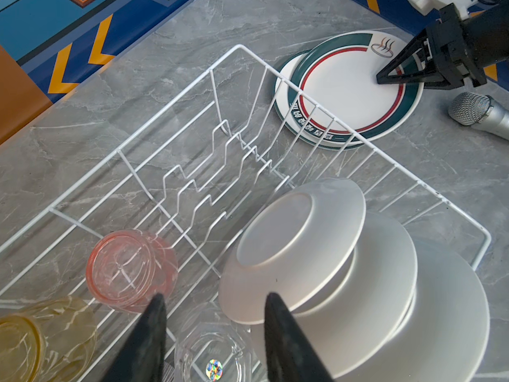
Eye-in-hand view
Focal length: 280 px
To center on the plate at (423, 367), the arm must translate right.
The forward offset of the plate at (423, 367) from the gripper's fingertips along the tool axis is 45 millimetres.
Looking through the wrist camera, the vertical separation between the gripper's forward line and the plate at (423, 367) is 122 millimetres down.
